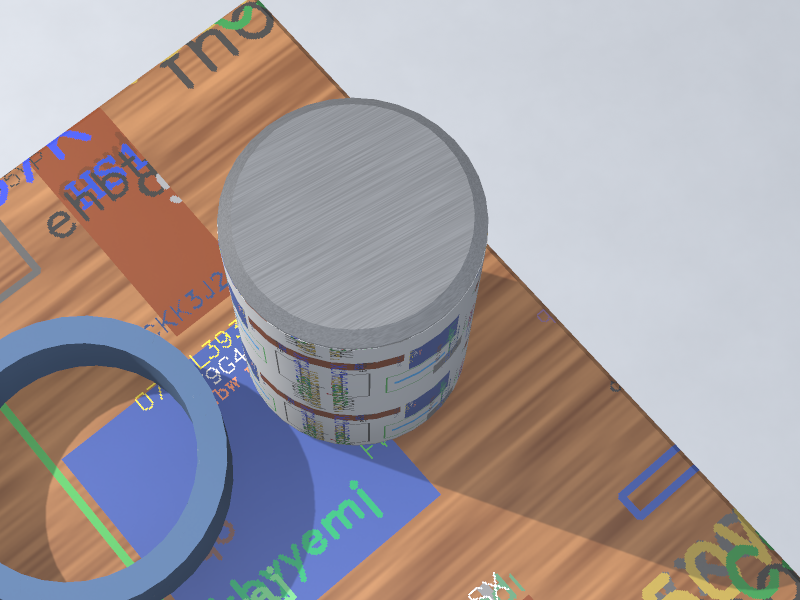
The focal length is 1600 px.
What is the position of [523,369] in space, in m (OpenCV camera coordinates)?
(0.041, 0.023, 0.535)

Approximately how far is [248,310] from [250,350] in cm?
4.8

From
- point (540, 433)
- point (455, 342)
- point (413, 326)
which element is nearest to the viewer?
point (413, 326)

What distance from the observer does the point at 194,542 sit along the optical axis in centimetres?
48.9

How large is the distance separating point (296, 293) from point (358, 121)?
5.3 cm

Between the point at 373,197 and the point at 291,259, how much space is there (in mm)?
28

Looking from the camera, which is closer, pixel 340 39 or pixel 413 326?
pixel 413 326

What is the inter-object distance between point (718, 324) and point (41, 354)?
1.067 m

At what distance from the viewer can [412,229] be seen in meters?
0.432

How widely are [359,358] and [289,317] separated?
0.076ft

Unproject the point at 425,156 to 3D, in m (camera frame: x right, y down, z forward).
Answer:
(0.007, -0.039, 0.440)

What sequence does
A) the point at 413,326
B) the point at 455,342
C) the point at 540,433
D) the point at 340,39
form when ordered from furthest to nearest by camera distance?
1. the point at 340,39
2. the point at 540,433
3. the point at 455,342
4. the point at 413,326

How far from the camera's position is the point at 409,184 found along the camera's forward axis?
0.437 meters

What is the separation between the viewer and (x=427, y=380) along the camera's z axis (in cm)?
47.7

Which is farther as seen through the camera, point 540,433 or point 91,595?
point 540,433

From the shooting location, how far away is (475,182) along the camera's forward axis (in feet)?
1.443

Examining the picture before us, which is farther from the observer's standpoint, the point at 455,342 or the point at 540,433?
the point at 540,433

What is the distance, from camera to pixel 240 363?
0.534 metres

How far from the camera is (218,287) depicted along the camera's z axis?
543mm

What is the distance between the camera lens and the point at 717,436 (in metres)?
1.460

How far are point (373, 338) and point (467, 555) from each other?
118 mm

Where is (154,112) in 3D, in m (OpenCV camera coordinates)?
(-0.086, -0.066, 0.564)

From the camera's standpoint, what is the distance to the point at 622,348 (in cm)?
148.7
